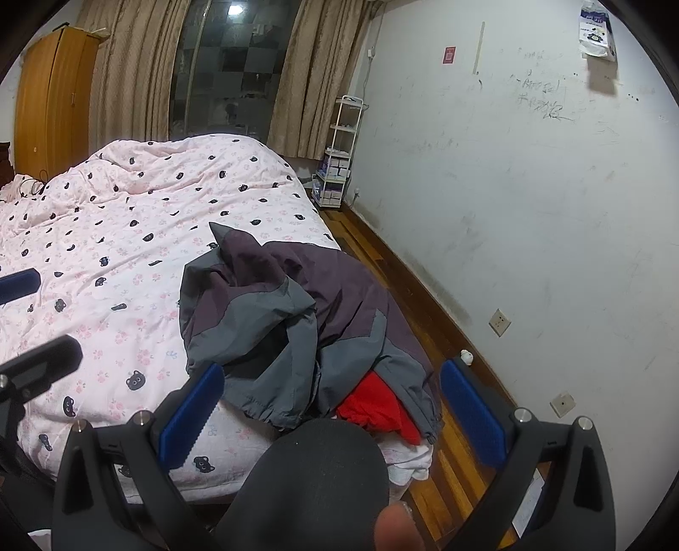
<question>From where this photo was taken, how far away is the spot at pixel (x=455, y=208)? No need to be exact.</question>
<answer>Maybe 44 in.</answer>
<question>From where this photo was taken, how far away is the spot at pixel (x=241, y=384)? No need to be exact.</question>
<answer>Maybe 11 in.</answer>
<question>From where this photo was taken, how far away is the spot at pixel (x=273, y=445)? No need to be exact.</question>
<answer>Maybe 11 in.</answer>
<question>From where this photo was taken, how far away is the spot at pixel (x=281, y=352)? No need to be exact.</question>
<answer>Maybe 12 in.</answer>
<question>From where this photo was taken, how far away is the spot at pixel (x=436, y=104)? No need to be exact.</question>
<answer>Maybe 43 in.</answer>
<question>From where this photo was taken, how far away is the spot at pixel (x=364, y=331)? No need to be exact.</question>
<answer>Maybe 14 in.</answer>
